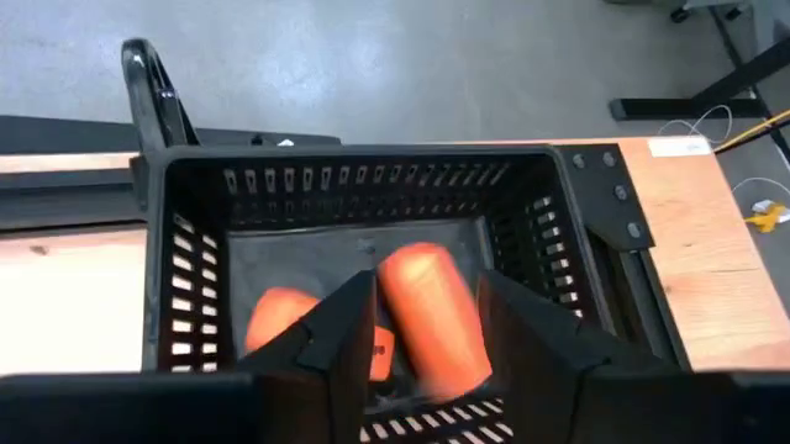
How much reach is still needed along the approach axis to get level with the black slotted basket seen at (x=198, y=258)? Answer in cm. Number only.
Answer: 3.2
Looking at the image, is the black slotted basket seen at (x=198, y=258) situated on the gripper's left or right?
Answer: left
